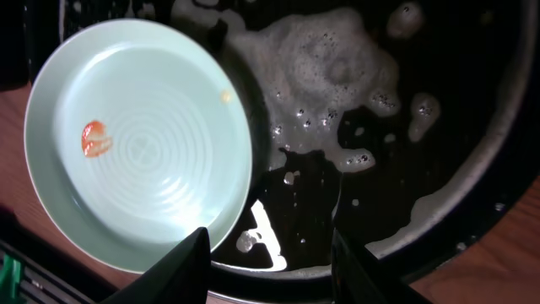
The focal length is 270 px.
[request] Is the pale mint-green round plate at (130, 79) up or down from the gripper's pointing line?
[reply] It's up.
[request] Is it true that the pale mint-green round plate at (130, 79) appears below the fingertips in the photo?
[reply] No.
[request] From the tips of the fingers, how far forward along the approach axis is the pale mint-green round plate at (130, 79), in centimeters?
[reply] 13.8 cm from the fingertips.
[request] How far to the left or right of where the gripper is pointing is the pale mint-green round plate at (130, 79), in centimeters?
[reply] It's 10.5 cm to the left.
